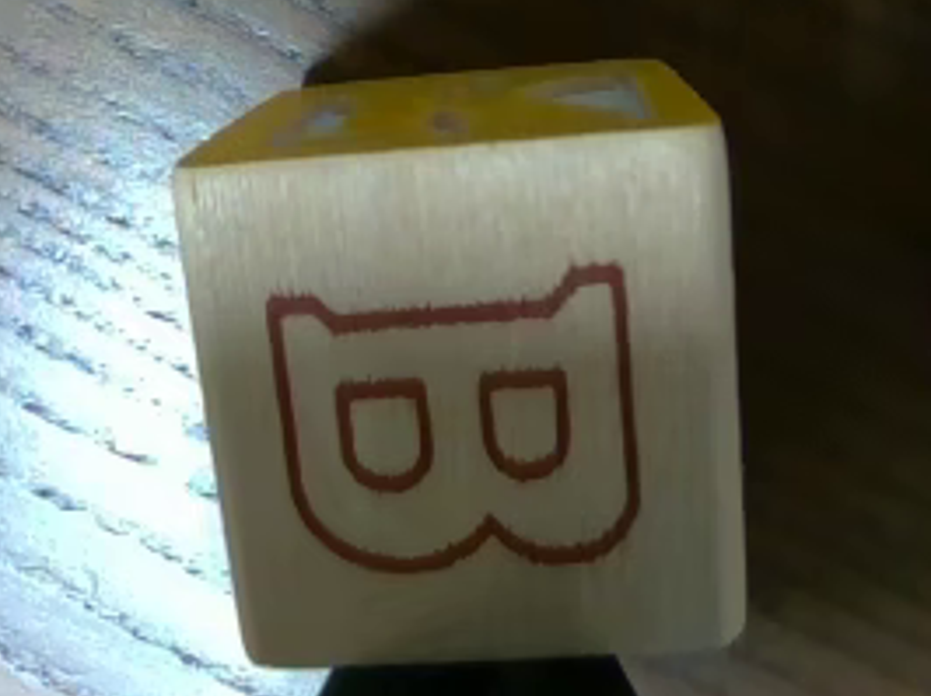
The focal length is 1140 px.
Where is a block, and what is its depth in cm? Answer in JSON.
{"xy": [456, 243], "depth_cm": 6.0}
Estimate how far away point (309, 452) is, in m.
0.06
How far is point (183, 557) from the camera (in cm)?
10.0
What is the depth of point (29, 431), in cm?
9.8
